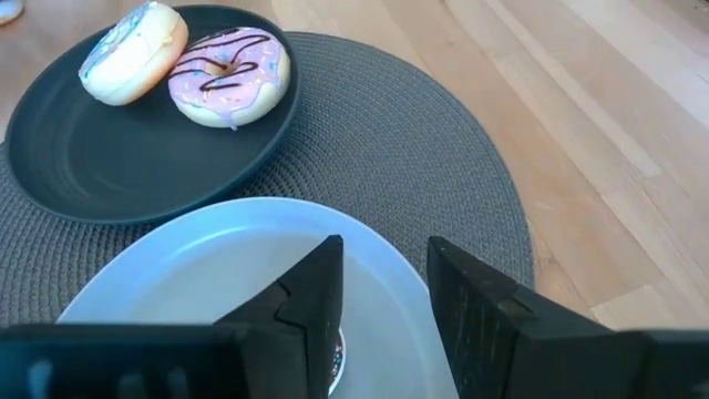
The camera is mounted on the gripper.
- Grasp planning: width of the cream donut @ x=229, y=77?
- 0.080 meters.
